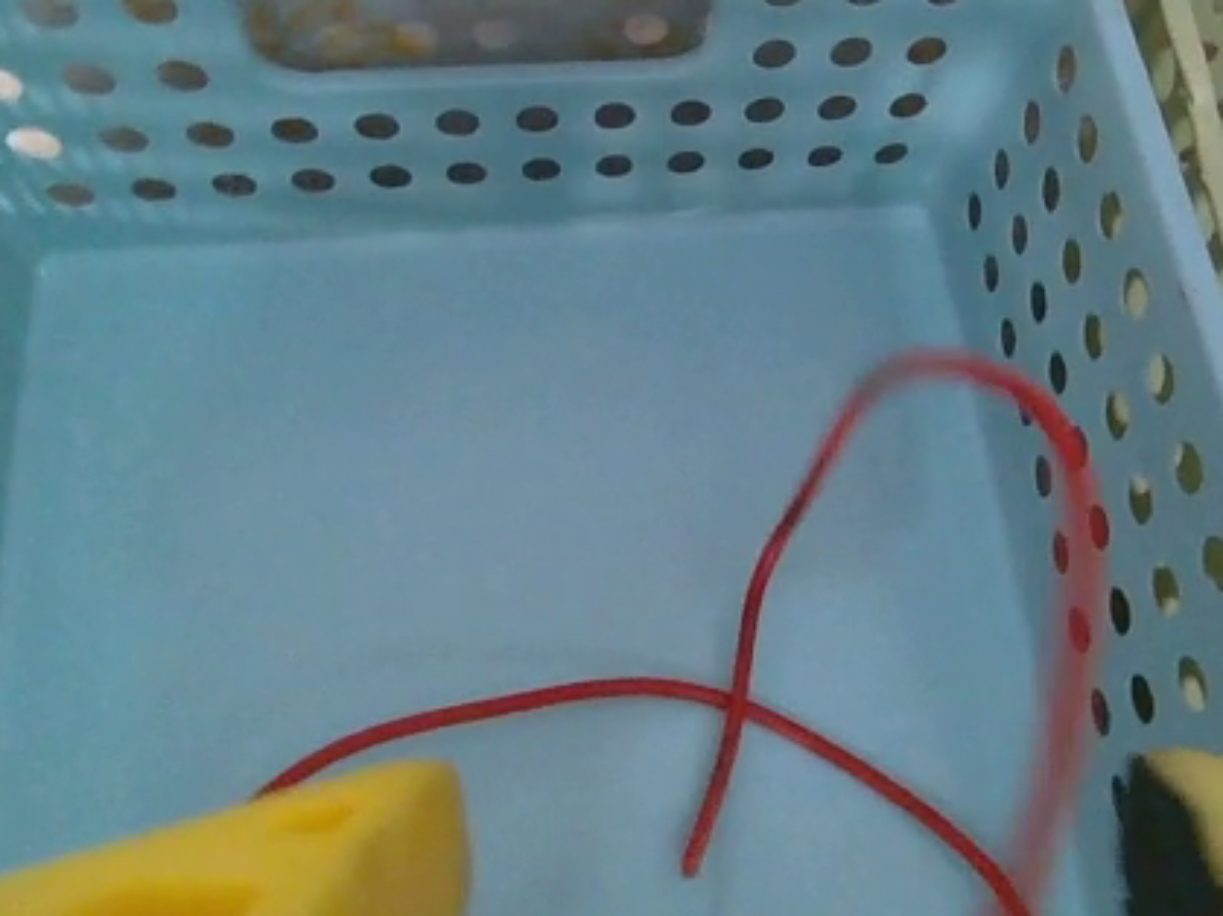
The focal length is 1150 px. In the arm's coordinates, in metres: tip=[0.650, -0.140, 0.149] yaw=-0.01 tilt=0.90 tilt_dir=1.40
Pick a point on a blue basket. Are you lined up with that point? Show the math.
Blue basket: pixel (305, 406)
Going straight down, the gripper lands at: (663, 870)
Offset right in the picture ≈ -0.074 m
Offset up in the picture ≈ 0.084 m
Picture right, in the arm's axes = (cos(yaw), sin(yaw)) = (cos(-0.01), sin(-0.01)) = (1.000, -0.010)
Picture up, in the arm's axes = (-sin(yaw), cos(yaw)) = (0.010, 1.000)
Move = offset right × picture right + offset up × picture up = -0.074 × (1.000, -0.010) + 0.084 × (0.010, 1.000) = (-0.073, 0.085) m
New position = tip + move = (0.650, -0.140) + (-0.073, 0.085) = (0.577, -0.055) m
Distance to move = √((-0.073)² + 0.085²) = 0.112 m
Lined up (within 0.02 m)? 0.112 ≥ 0.02, so no
